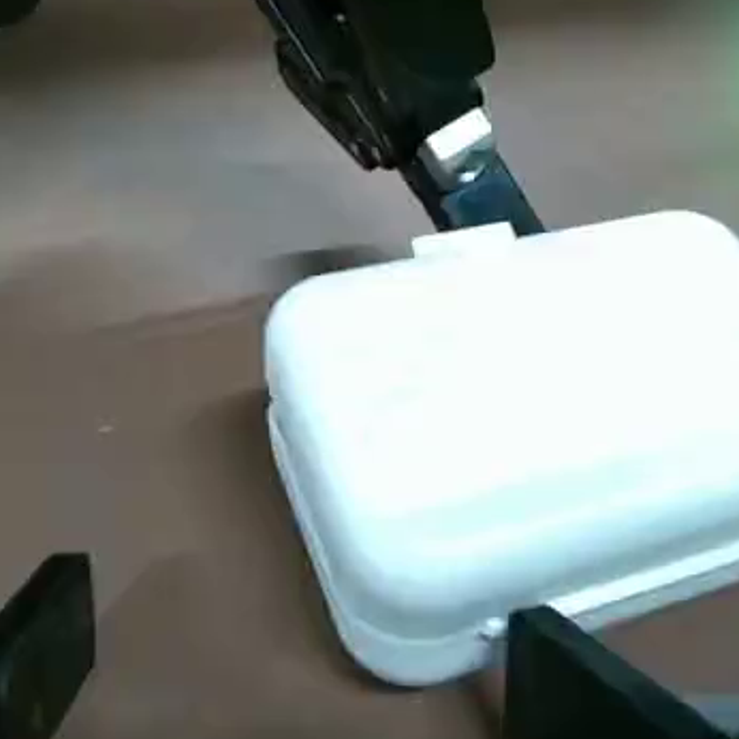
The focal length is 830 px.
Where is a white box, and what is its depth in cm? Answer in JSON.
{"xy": [599, 421], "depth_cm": 14.2}
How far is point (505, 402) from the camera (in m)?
0.145
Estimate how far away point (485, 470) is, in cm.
13.5
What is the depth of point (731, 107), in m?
0.374
